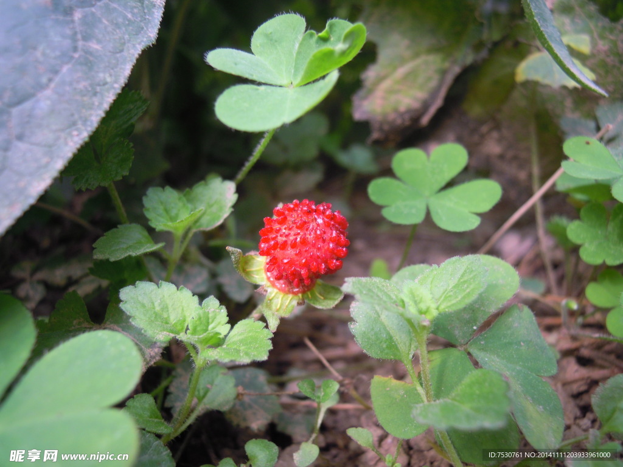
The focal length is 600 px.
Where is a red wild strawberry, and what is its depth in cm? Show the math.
Pixel: (302, 245)
Edges: (272, 285), (330, 204)
Size in the image = sqrt((330 - 272)^2 + (285 - 204)^2) = 100 px
True size: about 1.3 cm
Distance = focal length * true size / size in the image = 600 * 1.3 / 100 = 7.8 cm
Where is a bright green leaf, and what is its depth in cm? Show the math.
Pixel: (519, 371)
Edges: (502, 315), (553, 447)
Size in the image = sqrt((553 - 502)^2 + (447 - 315)^2) = 142 px
True size: about 1.7 cm
Distance = focal length * true size / size in the image = 600 * 1.7 / 142 = 7.2 cm
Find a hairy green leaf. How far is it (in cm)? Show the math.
Pixel: (429, 189)
Edges: (371, 183), (499, 197)
Size in the image = sqrt((499 - 371)^2 + (197 - 183)^2) = 129 px
True size: about 2.1 cm
Distance = focal length * true size / size in the image = 600 * 2.1 / 129 = 9.8 cm
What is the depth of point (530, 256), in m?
0.119
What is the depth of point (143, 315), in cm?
6.8
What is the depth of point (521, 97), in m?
0.114
